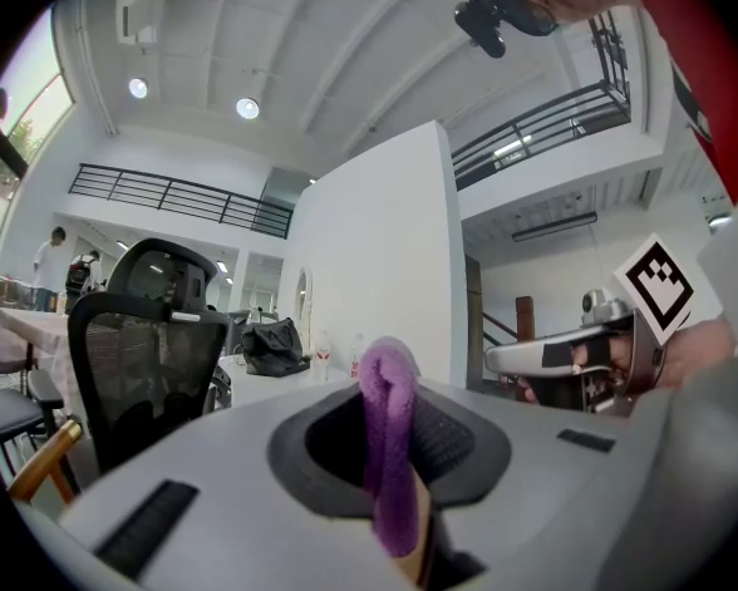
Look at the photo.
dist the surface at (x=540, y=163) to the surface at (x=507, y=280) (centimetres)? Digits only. 168.8
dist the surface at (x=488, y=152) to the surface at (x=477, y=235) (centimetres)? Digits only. 121.1
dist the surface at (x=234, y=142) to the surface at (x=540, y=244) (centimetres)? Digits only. 619.4
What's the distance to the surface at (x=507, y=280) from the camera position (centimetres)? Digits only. 243.6
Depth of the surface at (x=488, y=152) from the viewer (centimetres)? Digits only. 182.0
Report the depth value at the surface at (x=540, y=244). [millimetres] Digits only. 2067
